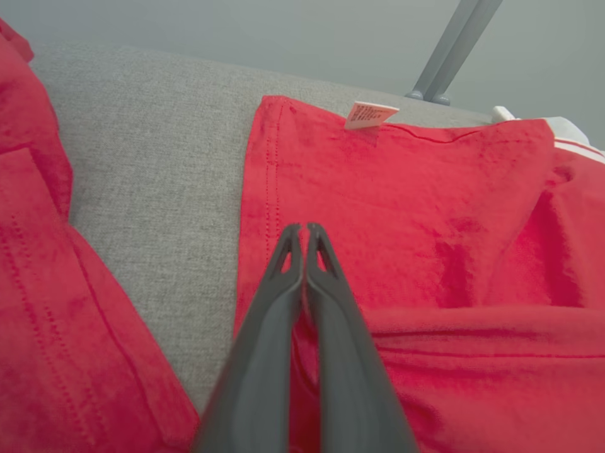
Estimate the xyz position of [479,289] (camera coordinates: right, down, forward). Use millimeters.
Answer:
(77, 27, 136)

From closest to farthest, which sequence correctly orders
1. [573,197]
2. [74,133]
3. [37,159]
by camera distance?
1. [37,159]
2. [74,133]
3. [573,197]

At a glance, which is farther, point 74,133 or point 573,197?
point 573,197

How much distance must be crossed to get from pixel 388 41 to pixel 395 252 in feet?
1.630

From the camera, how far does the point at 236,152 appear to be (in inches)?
6.76

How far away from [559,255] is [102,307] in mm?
218

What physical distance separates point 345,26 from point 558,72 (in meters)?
0.438

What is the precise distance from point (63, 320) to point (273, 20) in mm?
517

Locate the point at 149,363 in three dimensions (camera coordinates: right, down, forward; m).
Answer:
(-0.049, 0.045, 0.098)

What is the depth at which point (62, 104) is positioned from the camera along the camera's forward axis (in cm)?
16.5

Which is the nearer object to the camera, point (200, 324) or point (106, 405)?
point (106, 405)

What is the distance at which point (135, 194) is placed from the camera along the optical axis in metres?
0.139

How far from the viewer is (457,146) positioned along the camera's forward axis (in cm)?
20.4

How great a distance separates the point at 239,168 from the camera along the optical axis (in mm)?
164

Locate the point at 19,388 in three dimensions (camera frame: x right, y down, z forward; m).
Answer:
(-0.073, 0.042, 0.074)

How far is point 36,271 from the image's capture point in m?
0.096

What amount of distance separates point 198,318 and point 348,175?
4.19 inches

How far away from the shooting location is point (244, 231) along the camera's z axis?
0.446ft

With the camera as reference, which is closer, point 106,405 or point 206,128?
point 106,405

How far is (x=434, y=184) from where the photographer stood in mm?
182

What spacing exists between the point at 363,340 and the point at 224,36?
0.547 m

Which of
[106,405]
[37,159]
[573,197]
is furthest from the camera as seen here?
[573,197]

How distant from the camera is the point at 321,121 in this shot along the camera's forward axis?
0.185m
